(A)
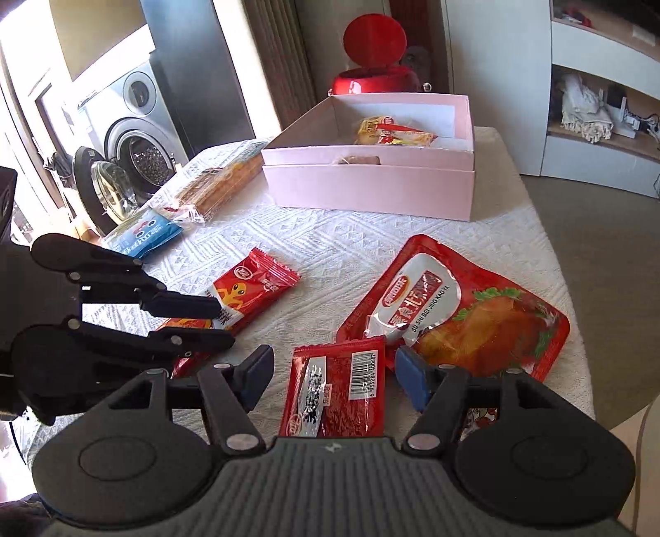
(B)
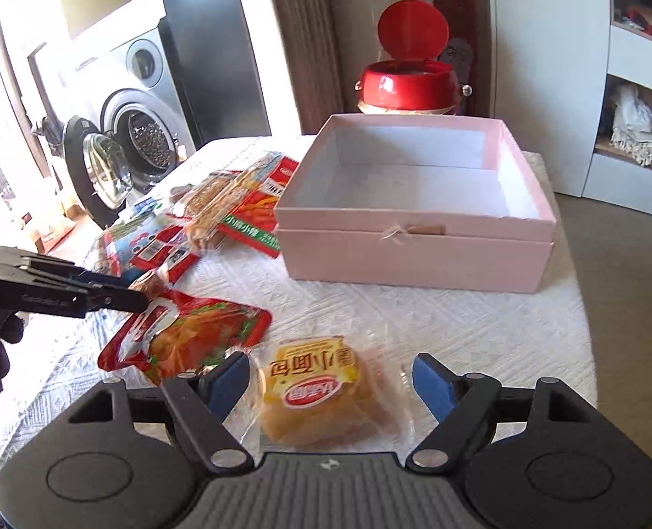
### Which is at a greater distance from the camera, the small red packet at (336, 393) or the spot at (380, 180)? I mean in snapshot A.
The spot at (380, 180), by depth.

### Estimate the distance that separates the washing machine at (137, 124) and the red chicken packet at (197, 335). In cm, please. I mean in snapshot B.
Around 135.6 centimeters.

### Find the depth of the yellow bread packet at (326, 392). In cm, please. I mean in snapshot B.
The camera is 15.8 centimeters from the yellow bread packet at (326, 392).

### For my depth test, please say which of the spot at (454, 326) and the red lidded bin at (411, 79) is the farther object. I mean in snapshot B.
The red lidded bin at (411, 79) is further away.

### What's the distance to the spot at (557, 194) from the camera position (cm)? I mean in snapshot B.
I'd say 119.0 centimeters.

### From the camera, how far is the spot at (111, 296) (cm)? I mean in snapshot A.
That's 16.0 centimeters.

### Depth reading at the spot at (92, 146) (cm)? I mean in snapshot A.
Close to 104.7 centimeters.

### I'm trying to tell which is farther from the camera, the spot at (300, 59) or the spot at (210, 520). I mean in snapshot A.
The spot at (300, 59), I'd say.

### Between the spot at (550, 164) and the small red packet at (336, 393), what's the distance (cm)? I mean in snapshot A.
Estimated: 153.3 centimeters.

